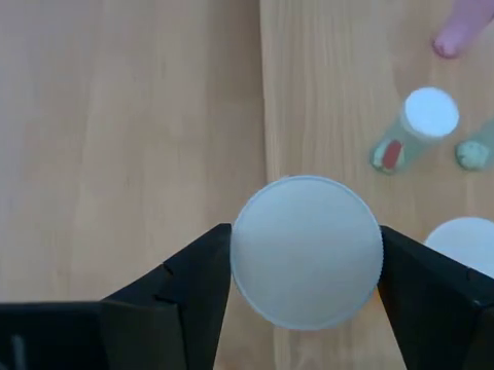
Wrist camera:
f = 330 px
how wide would u say the white cap @ (x=306, y=245) is
Answer in centimetres. 4.4cm
